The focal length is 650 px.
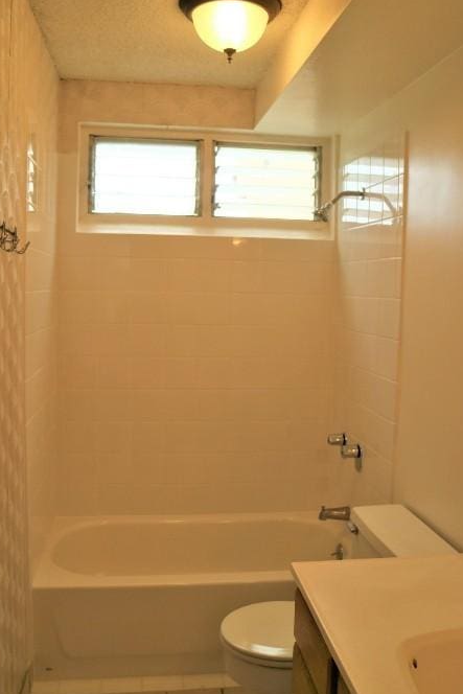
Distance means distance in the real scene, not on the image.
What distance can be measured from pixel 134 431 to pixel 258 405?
64 centimetres

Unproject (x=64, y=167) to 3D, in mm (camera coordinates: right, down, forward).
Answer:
(-800, -858, 3104)

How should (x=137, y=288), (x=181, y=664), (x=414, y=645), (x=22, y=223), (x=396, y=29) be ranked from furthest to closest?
(x=137, y=288), (x=181, y=664), (x=22, y=223), (x=396, y=29), (x=414, y=645)

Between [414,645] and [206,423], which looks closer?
[414,645]

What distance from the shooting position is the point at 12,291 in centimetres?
211

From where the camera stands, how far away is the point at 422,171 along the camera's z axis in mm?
2242

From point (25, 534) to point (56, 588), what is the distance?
0.30 m

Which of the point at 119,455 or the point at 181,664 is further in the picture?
the point at 119,455

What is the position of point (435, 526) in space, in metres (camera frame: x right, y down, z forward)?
(0.66, 0.58, 2.12)

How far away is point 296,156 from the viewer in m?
3.42

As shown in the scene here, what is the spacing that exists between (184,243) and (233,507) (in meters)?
1.36

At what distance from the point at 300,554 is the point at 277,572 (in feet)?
1.84

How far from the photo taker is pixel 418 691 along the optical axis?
122 cm

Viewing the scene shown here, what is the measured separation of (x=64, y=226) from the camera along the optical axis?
3120 millimetres

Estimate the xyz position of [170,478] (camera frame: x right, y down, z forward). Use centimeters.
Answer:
(-30, 66, 329)

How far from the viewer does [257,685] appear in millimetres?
2176

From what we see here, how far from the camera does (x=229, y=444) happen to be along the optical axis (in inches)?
131

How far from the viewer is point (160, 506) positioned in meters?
3.29

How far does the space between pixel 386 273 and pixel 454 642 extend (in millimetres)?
1536

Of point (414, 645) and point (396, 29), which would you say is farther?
point (396, 29)

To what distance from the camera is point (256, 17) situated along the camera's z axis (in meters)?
2.12

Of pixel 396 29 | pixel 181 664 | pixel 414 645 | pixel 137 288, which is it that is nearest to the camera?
pixel 414 645

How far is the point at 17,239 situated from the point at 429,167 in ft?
4.56
